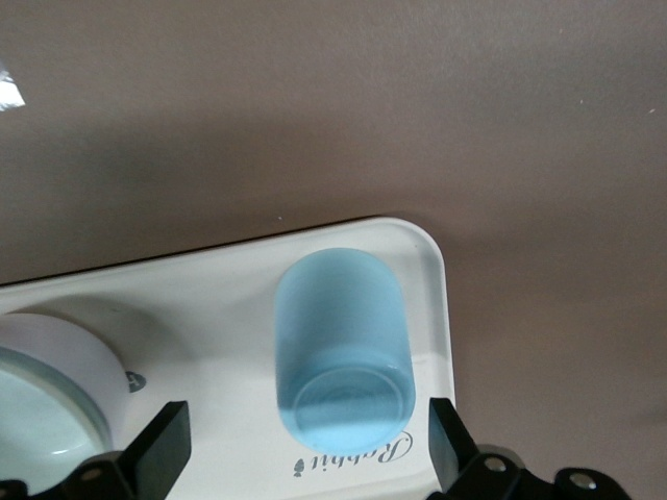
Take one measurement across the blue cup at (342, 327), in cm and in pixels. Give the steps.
True span: about 10.3 cm
Opposite edges: (339, 248), (348, 453)
Span in the image = sqrt((348 - 339)^2 + (453 - 248)^2) = 205 px
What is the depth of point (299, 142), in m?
0.20
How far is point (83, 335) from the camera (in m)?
0.22
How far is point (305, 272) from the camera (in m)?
0.21
